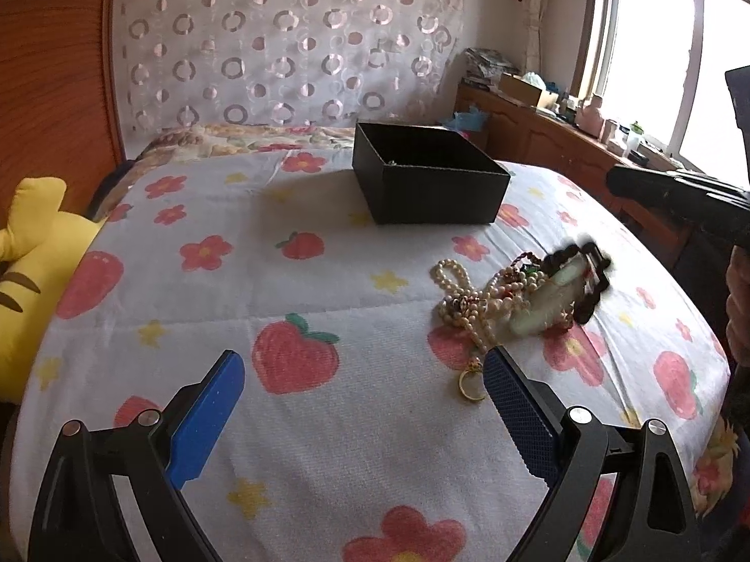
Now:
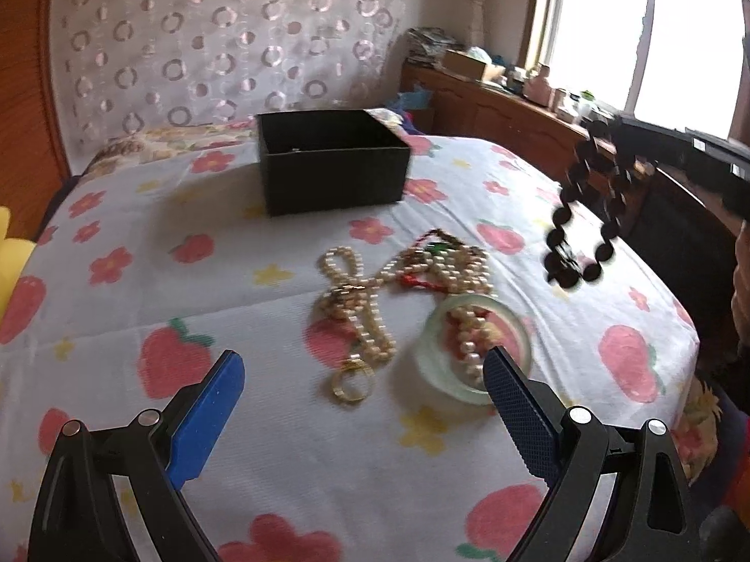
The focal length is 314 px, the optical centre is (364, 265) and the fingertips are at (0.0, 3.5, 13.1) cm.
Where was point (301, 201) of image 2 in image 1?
[408, 213]
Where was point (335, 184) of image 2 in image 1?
[442, 201]
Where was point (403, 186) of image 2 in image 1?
[497, 210]
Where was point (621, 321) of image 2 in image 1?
[670, 348]
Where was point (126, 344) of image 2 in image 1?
[236, 335]
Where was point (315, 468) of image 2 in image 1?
[443, 461]
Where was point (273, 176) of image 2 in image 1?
[387, 186]
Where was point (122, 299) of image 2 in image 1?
[227, 288]
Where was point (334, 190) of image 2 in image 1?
[440, 206]
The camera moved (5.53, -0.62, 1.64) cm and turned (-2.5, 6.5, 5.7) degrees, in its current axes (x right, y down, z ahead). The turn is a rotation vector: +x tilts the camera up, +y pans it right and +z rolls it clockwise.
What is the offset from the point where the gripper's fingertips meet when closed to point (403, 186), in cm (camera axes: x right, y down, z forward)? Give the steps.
Match in image 1: (497, 210)
Lens distortion: too large to triangulate
Depth ~ 28.1 cm
Right of the camera = (x - centre x) * depth / focal length = (403 - 364) * 28.1 / 314 = 3.5 cm
Down from the camera = (y - centre y) * depth / focal length = (186 - 265) * 28.1 / 314 = -7.1 cm
Offset = (right, down, depth) - fingertips = (3.5, -7.1, 28.1) - (0.0, 3.5, 13.1) = (3.5, -10.6, 15.0) cm
Would the fingertips close on that exact spot? no
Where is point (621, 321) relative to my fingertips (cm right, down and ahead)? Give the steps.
Match in image 1: (670, 348)
Lens distortion: too large to triangulate
Depth ~ 20.6 cm
Right of the camera ~ 22.9 cm
Down from the camera ~ 5.0 cm
Offset = (right, down, depth) - fingertips = (22.9, 5.0, 20.6) - (0.0, 3.5, 13.1) = (22.9, 1.5, 7.5) cm
Would the fingertips close on that exact spot? no
